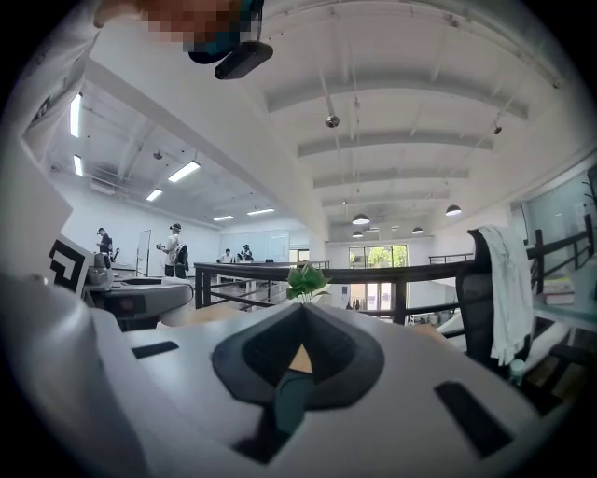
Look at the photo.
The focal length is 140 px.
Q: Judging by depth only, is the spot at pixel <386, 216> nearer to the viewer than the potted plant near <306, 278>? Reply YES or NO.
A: NO
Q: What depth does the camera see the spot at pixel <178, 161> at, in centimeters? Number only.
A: 289.0
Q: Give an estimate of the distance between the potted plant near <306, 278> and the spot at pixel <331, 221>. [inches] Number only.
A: 231.2
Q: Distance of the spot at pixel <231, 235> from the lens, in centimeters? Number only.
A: 576.0
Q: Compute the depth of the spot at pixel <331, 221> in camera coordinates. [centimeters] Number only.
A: 612.1
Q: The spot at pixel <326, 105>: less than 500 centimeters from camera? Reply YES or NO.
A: YES
